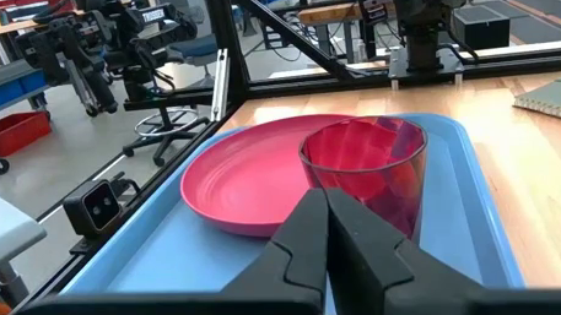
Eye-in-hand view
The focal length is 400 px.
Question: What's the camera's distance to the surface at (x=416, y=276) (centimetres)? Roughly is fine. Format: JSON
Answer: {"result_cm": 6}

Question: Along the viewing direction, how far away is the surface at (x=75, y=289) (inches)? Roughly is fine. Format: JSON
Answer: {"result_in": 14}

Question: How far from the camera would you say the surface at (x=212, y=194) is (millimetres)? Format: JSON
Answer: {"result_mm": 467}

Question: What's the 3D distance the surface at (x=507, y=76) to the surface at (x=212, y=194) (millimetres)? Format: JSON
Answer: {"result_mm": 524}

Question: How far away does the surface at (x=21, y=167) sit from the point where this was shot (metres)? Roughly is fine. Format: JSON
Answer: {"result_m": 3.25}

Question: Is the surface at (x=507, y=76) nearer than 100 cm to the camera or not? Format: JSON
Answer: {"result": true}

